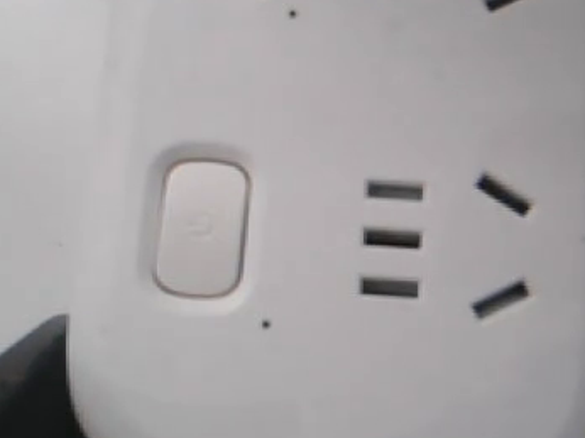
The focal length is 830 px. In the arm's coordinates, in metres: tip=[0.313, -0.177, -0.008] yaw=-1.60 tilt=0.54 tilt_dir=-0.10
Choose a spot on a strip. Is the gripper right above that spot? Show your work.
Strip: pixel (354, 391)
Spot straight below the gripper: (344, 404)
Error right in the picture ≈ 0.000 m
Error up in the picture ≈ 0.004 m
Picture right, in the arm's axes = (cos(yaw), sin(yaw)) = (cos(-1.60), sin(-1.60)) = (-0.029, -1.000)
Picture up, in the arm's axes = (-sin(yaw), cos(yaw)) = (1.000, -0.029)
Move = error right * picture right + error up * picture up = 0.000 * (-0.029, -1.000) + 0.004 * (1.000, -0.029) = (0.004, 0.000) m
Goal = tip + move = (0.313, -0.177) + (0.004, 0.000) = (0.317, -0.177) m
Length of the move = sqrt(0.004^2 + 0.000^2) = 0.004 m
Lined up (within 0.02 m)? 0.004 < 0.02, so yes
